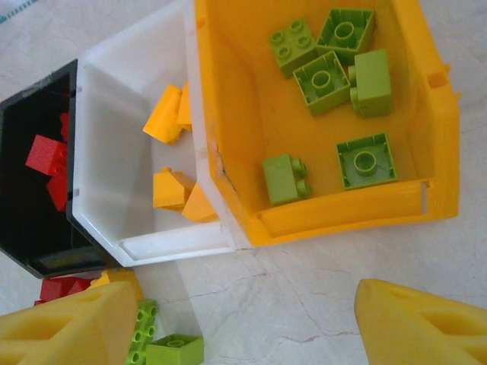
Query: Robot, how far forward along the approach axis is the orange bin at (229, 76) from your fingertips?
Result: 15.0 centimetres
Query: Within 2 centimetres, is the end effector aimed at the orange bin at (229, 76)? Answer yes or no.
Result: no
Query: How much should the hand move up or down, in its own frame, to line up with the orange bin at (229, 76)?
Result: 4.8 centimetres up
